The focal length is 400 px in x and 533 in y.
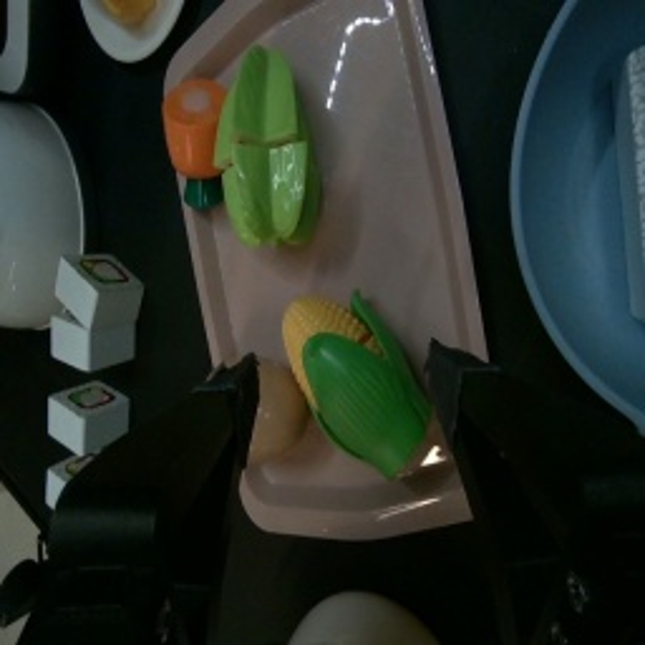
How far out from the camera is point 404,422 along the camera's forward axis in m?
0.198

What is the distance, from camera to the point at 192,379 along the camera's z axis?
30.9 cm

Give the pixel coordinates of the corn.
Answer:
(371, 404)

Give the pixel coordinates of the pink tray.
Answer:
(381, 152)
